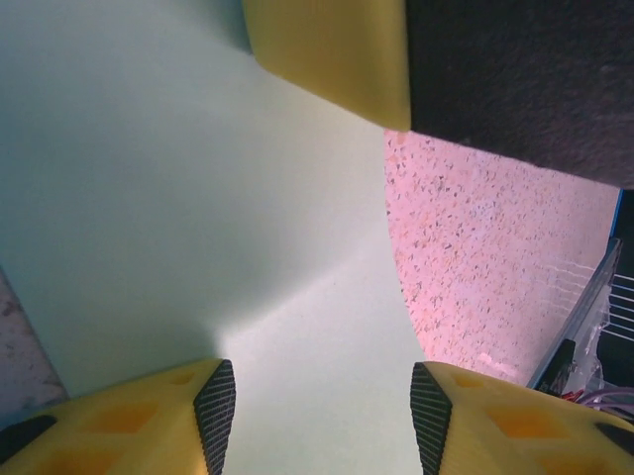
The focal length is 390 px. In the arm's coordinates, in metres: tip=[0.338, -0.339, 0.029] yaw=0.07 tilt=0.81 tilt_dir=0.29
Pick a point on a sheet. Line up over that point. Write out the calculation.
Sheet: pixel (198, 199)
Where the gripper would land: (274, 347)
Offset right in the picture ≈ -0.018 m
Offset up in the picture ≈ 0.044 m
Picture right, in the arm's axes = (cos(yaw), sin(yaw)) = (cos(0.07), sin(0.07)) = (0.998, 0.070)
Picture up, in the arm's axes = (-sin(yaw), cos(yaw)) = (-0.070, 0.998)
Move = offset right × picture right + offset up × picture up = -0.018 × (0.998, 0.070) + 0.044 × (-0.070, 0.998) = (-0.021, 0.043) m
Target = tip + move = (0.338, -0.339) + (-0.021, 0.043) = (0.317, -0.296) m
Length of the move = √((-0.021)² + 0.043²) = 0.048 m
Lined up before moving (within 0.02 m)? 0.048 ≥ 0.02, so no
